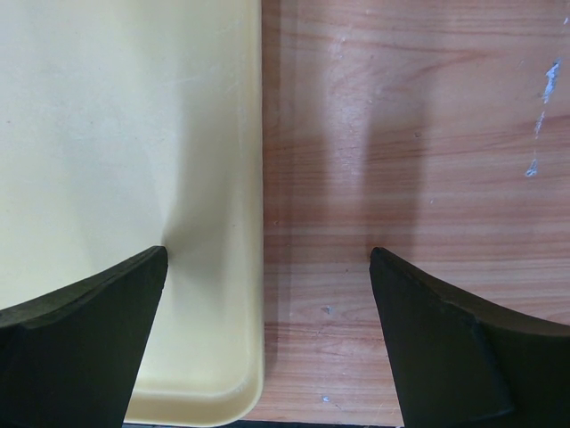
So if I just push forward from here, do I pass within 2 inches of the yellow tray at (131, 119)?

no

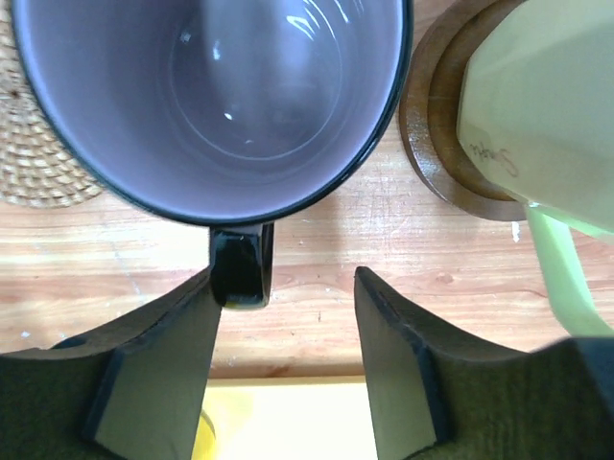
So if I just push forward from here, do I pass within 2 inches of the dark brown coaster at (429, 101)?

no

